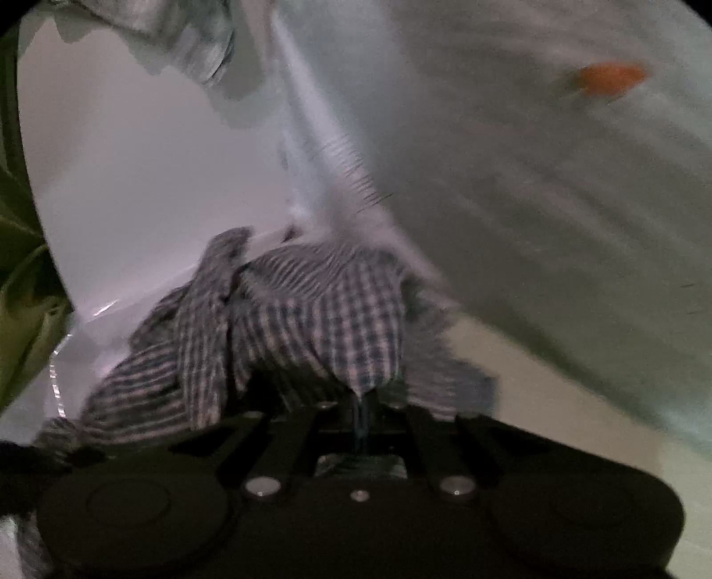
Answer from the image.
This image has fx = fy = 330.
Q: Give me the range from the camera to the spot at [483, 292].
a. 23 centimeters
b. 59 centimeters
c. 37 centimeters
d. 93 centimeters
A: c.
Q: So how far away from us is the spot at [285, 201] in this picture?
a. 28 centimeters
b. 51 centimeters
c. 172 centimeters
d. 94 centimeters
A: b.
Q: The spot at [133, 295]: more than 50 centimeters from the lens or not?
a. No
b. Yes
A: a.
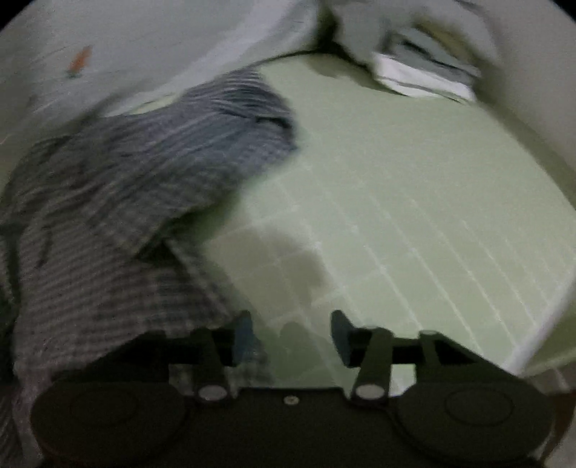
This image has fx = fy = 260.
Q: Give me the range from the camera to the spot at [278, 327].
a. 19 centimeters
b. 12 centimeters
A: a.
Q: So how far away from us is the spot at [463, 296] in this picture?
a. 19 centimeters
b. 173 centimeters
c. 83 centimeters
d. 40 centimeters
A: a.
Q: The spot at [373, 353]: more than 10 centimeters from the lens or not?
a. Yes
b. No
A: b.
